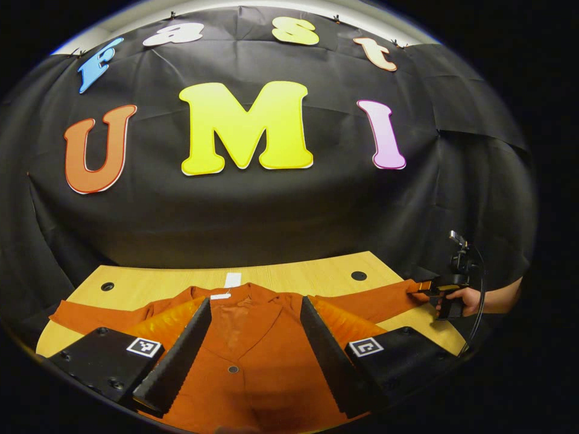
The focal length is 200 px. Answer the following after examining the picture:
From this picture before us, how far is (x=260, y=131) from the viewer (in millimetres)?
473

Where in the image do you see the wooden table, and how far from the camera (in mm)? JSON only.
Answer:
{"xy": [159, 283], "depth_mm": 482}

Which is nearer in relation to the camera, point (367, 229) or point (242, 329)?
point (242, 329)

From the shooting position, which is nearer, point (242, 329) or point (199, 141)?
point (242, 329)

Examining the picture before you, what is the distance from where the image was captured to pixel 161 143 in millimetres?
408

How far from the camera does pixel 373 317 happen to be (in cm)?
35.7

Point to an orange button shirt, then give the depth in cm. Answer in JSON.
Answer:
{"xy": [250, 355], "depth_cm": 27.0}

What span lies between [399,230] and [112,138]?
1.107 m

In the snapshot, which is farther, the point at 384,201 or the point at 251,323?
the point at 384,201

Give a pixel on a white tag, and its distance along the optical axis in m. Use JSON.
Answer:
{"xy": [233, 279], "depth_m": 0.559}

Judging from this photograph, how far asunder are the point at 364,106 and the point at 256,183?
47.5 cm

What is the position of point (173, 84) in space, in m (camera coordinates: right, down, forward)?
(-0.313, -0.450, 0.357)

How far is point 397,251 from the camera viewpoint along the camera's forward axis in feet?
2.529

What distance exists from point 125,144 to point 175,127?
0.552 feet

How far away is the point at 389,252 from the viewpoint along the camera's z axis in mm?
765

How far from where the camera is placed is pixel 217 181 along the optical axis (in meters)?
0.487

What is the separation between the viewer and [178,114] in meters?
0.396

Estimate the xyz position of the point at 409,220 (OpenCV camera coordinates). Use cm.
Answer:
(52.4, 1.3, 71.9)

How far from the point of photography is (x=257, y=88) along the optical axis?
43.1 centimetres

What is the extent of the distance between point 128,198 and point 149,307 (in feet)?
1.188
